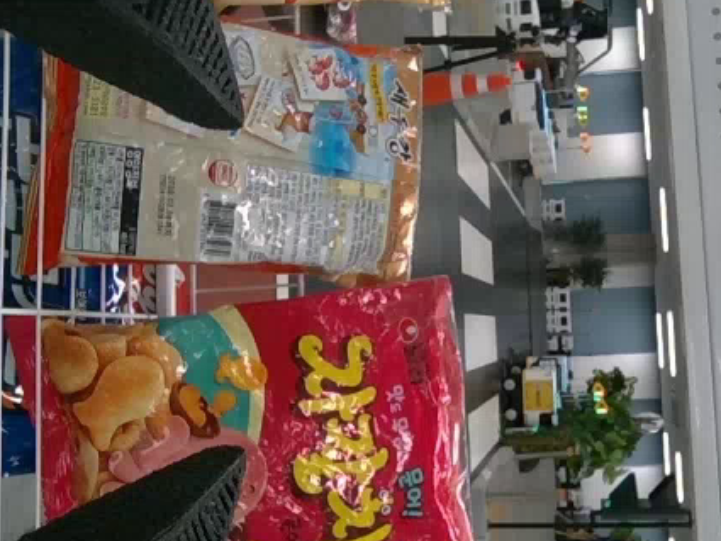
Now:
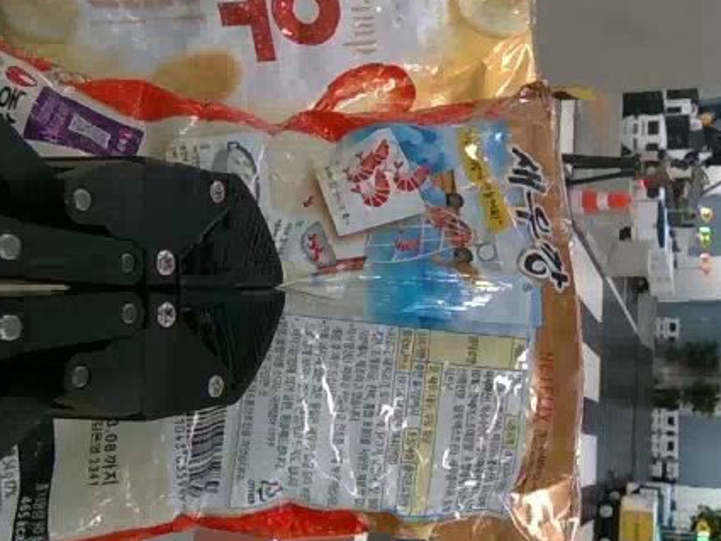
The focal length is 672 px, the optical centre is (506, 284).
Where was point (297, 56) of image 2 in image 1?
out of view
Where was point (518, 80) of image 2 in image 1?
out of view
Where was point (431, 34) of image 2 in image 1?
out of view
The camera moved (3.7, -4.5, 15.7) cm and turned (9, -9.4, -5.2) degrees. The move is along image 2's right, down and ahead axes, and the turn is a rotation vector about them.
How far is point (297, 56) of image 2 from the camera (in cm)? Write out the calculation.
Same point in image 1: out of view, so can't triangulate
Depth by eye ≈ 28.9 cm
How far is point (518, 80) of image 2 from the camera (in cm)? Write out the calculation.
Same point in image 1: out of view, so can't triangulate
Depth by eye ≈ 32.8 cm
